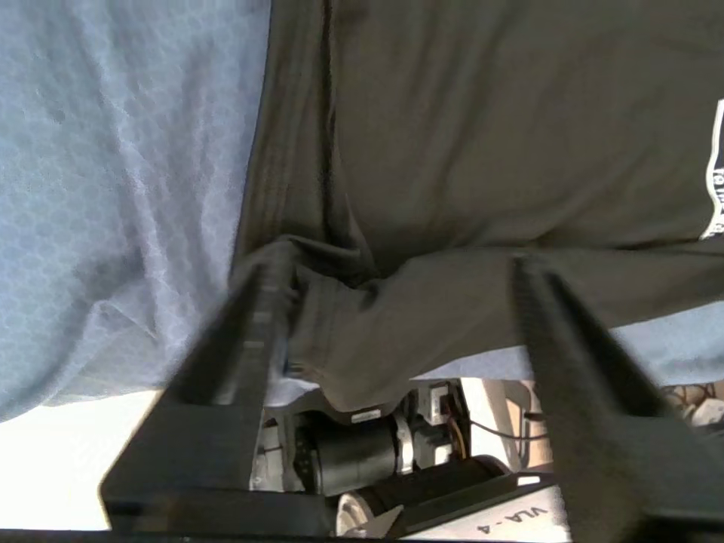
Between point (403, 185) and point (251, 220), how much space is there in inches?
3.17

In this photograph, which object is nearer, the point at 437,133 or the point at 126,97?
the point at 126,97

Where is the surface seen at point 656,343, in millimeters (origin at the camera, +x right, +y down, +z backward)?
(222, 54, -368)

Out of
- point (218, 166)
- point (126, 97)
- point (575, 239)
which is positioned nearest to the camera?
point (126, 97)

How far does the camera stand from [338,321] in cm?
23.2

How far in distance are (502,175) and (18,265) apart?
23.5 centimetres

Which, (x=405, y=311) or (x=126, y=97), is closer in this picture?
(x=126, y=97)

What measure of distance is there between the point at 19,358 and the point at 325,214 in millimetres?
150

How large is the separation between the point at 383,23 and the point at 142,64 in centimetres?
11.5

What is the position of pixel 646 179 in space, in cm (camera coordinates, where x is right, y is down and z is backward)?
(18.4, -5.9, -31.7)

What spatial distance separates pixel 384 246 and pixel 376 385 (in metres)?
0.071

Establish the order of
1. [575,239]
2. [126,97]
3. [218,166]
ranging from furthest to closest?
[575,239] > [218,166] > [126,97]

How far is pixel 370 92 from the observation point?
0.775 feet

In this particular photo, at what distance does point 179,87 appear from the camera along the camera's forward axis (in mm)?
190

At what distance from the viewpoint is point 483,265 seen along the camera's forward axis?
0.261m

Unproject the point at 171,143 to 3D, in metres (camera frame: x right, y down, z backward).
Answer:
(-0.072, -0.048, -0.185)

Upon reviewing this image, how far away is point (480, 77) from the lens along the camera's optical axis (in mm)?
257

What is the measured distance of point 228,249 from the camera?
225 millimetres

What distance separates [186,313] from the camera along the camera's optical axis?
0.191 metres

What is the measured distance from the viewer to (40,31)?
0.182 metres

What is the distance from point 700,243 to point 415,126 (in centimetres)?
23.8

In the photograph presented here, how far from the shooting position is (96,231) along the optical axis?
0.666 ft
